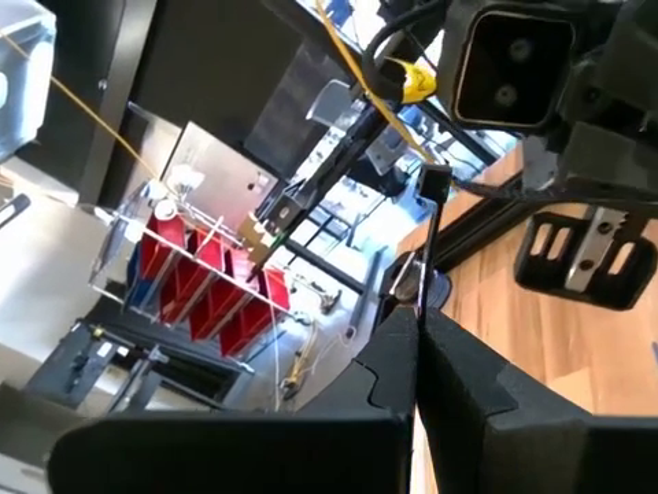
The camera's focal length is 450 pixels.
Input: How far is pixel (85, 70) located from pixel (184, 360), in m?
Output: Approximately 2.45 m.
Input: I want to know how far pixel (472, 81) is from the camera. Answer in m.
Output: Around 0.18 m.
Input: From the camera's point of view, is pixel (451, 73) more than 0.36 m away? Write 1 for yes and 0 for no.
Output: 0
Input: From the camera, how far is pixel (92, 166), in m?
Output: That's 4.11 m.
